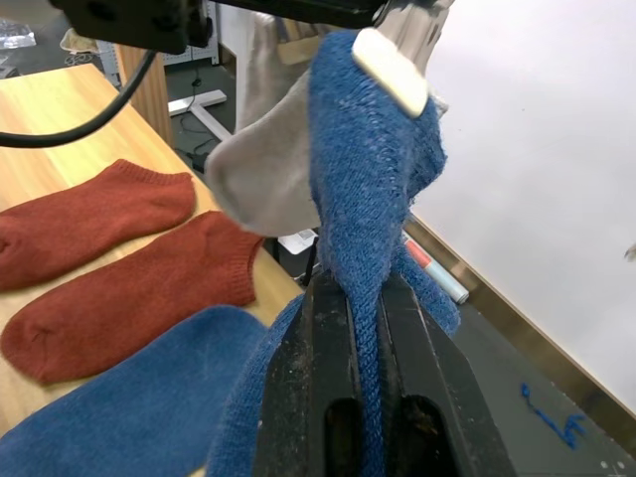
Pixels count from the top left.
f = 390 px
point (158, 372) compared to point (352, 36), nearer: point (352, 36)
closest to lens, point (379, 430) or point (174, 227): point (379, 430)
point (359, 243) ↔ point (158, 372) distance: 231 mm
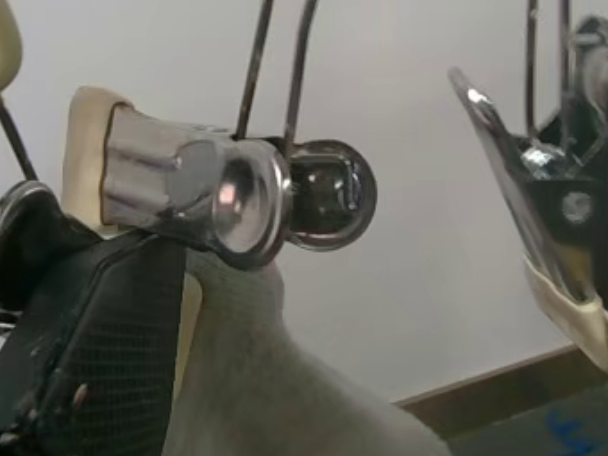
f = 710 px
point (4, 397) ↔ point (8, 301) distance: 29 mm
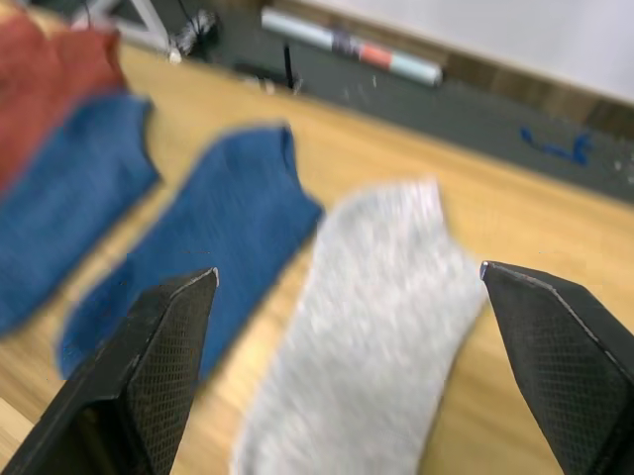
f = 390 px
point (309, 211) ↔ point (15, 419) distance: 199 mm
